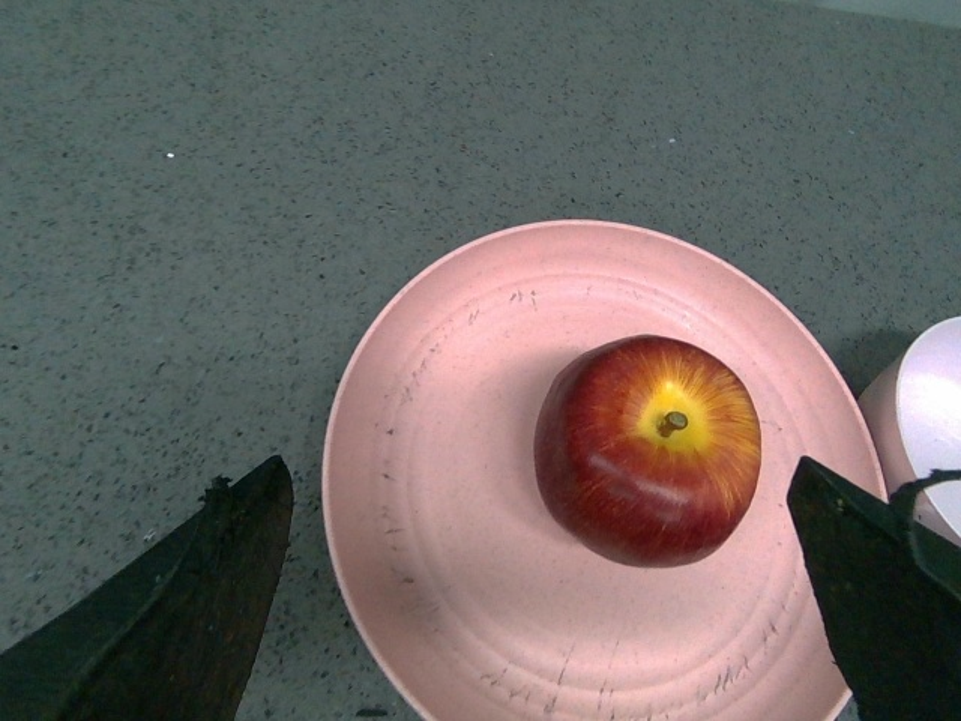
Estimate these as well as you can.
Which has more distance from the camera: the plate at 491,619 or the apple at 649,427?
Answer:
The plate
